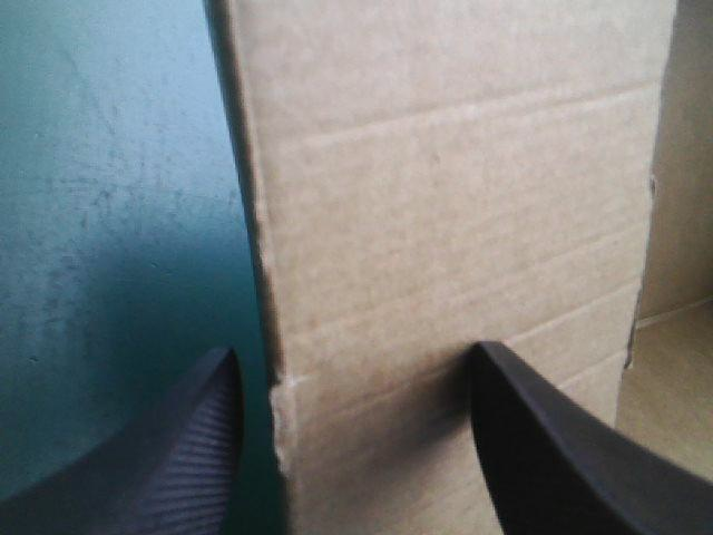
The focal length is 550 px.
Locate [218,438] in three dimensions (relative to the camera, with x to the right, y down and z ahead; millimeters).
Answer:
(-24, 36, 101)

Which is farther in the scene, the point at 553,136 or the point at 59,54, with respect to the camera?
the point at 59,54

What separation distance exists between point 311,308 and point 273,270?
11 mm

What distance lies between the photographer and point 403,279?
0.104 m

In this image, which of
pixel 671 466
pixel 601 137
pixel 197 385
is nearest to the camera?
pixel 671 466

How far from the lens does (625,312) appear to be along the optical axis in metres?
0.147

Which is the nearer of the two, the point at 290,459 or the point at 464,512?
the point at 290,459

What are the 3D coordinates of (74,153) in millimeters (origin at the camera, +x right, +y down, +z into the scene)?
(-158, -50, 317)

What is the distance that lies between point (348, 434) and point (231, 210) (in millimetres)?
265

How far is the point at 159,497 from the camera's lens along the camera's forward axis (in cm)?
7.4

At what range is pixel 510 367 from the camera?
10.2cm

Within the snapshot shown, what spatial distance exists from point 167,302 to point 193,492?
0.250 metres

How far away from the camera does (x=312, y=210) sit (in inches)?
3.54

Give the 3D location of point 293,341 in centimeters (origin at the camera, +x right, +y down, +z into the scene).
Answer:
(-1.0, 1.8, 9.6)

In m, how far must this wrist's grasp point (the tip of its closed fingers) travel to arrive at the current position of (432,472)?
0.027

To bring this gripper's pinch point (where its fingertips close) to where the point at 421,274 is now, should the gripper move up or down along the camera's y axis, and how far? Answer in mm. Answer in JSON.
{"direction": "up", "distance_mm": 25}

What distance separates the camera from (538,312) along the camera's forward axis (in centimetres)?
12.8

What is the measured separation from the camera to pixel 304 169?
87mm

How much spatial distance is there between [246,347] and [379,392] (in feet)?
0.804

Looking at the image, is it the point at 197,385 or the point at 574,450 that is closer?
the point at 574,450

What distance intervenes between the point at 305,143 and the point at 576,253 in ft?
0.248

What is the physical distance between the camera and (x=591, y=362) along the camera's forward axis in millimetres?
145

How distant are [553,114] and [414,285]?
0.146 feet

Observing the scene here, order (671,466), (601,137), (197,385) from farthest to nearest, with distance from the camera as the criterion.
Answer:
(601,137) > (197,385) > (671,466)

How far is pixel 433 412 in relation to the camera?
119mm

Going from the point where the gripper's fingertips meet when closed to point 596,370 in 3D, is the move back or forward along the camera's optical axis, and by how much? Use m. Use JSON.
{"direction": "forward", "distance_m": 0.028}

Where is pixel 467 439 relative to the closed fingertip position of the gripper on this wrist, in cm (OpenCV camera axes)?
(2.5, 1.4, 0.7)
